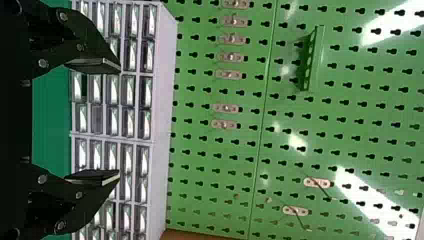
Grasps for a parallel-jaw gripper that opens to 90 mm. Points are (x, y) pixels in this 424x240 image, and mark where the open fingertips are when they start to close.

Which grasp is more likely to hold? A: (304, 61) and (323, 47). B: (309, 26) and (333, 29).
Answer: A

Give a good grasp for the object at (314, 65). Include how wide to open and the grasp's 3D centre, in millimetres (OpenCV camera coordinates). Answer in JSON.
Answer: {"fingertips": [[300, 69], [326, 51]], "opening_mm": 84, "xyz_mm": [277, -169, 594]}

